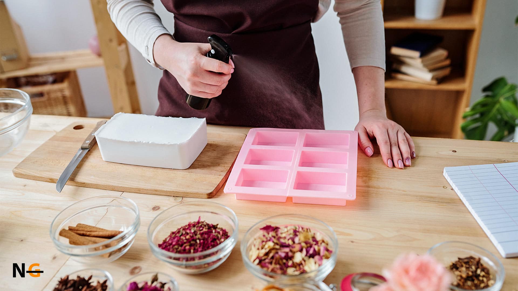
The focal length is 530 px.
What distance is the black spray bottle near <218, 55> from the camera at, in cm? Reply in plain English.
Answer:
In this image, the depth of the black spray bottle near <218, 55> is roughly 80.7 cm.
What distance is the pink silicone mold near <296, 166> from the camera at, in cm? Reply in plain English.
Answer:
In this image, the depth of the pink silicone mold near <296, 166> is roughly 78.9 cm.
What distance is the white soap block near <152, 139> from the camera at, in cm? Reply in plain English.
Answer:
In this image, the depth of the white soap block near <152, 139> is roughly 81.7 cm.
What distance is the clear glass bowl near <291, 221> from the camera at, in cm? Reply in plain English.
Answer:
In this image, the depth of the clear glass bowl near <291, 221> is roughly 67.5 cm.
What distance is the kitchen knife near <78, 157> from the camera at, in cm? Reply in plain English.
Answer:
In this image, the depth of the kitchen knife near <78, 157> is roughly 86.1 cm.
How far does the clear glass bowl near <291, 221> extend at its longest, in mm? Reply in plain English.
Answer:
A ruler laid along the clear glass bowl near <291, 221> would read about 118 mm.
